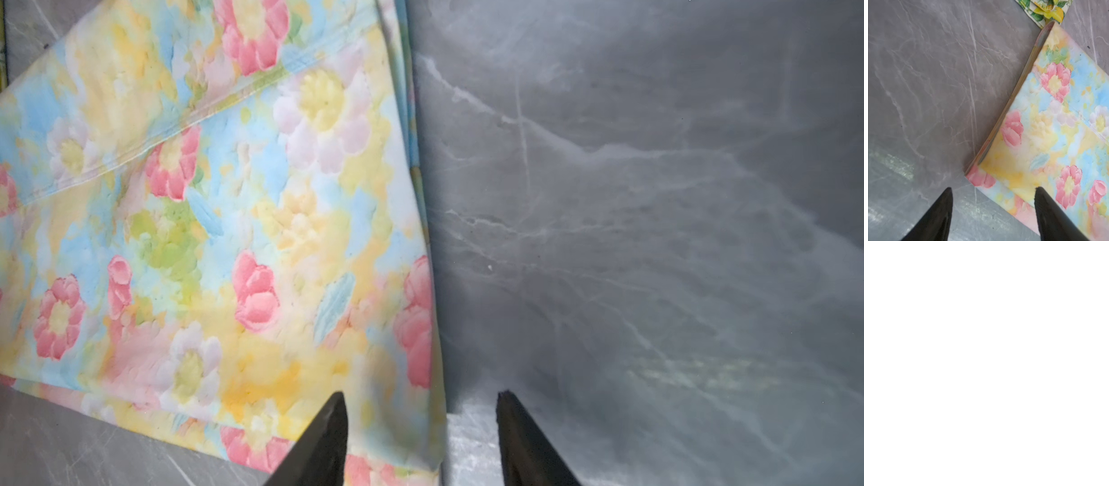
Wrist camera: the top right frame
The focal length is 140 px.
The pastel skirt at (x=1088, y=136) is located 16 centimetres from the end effector's fingertips.
